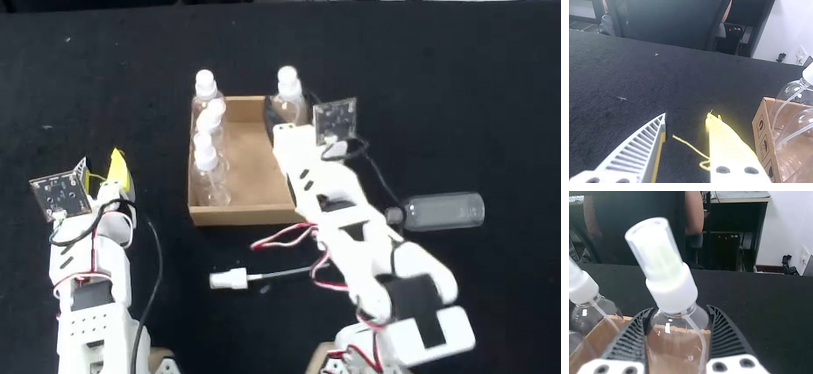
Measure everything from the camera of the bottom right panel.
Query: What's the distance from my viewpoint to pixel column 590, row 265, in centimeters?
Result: Approximately 41.6 cm.
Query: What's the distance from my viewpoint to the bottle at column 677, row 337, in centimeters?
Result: Approximately 10.9 cm.
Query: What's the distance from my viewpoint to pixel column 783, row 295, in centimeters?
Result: Approximately 28.3 cm.
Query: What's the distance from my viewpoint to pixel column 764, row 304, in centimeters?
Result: Approximately 27.1 cm.
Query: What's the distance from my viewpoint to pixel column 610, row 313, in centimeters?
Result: Approximately 15.7 cm.
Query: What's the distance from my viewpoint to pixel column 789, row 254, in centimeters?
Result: Approximately 132.5 cm.
